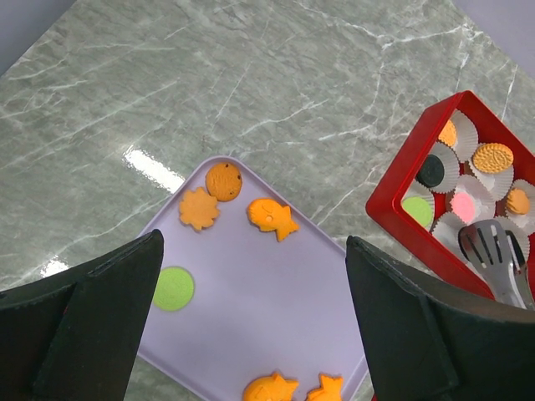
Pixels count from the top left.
fingertip-to-green cookie at (x=175, y=286) lateral offset (centimeters): 8.9 to the left
fingertip-to-pink cookie at (x=463, y=206) lateral offset (centimeters): 28.2 to the right
fingertip-to-tray at (x=270, y=308) lateral offset (centimeters): 1.0 to the right
forward reach from the fingertips to the green cookie at (x=175, y=286) (centimeters): 6.7
